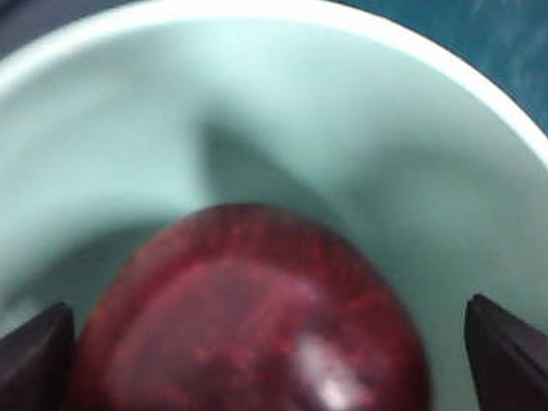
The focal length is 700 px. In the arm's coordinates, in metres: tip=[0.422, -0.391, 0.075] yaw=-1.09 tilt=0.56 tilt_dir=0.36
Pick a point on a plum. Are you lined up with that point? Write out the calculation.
Plum: pixel (249, 370)
Spot straight below the gripper: (278, 319)
Offset right in the image ~ -0.005 m
Offset up in the image ~ -0.006 m
Image right, in the arm's axes = (cos(yaw), sin(yaw)) = (cos(-1.09), sin(-1.09)) = (0.462, -0.887)
Image up, in the arm's axes = (-sin(yaw), cos(yaw)) = (0.887, 0.462)
Move = offset right * image right + offset up * image up = -0.005 * (0.462, -0.887) + (-0.006) * (0.887, 0.462) = (-0.008, 0.002) m
Goal = tip + move = (0.422, -0.391) + (-0.008, 0.002) = (0.414, -0.389) m
Distance to move = sqrt((-0.008)**2 + 0.002**2) = 0.008 m
Lined up (within 0.02 m)? 0.008 < 0.02, so yes
